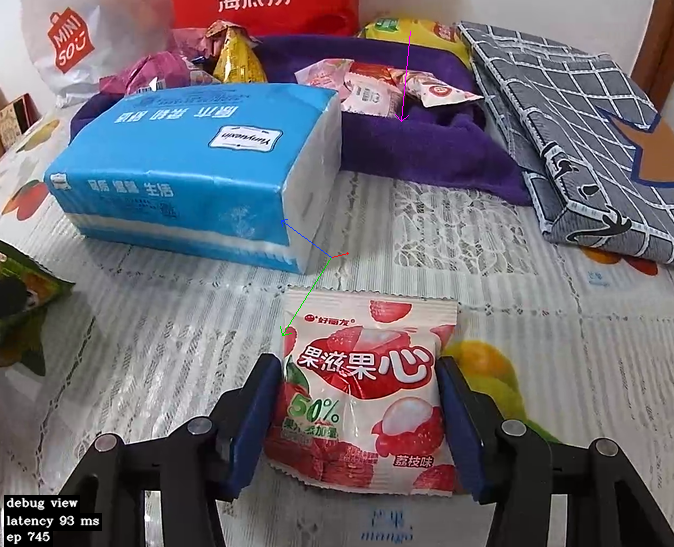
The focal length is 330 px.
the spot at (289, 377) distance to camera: 104 millimetres
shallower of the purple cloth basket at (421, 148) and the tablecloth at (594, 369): the tablecloth
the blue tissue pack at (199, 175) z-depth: 111 millimetres
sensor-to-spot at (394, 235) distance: 165 millimetres
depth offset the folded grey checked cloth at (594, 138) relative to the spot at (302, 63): -100 millimetres
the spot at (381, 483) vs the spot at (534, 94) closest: the spot at (381, 483)
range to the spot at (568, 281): 147 millimetres
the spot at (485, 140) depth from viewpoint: 167 millimetres
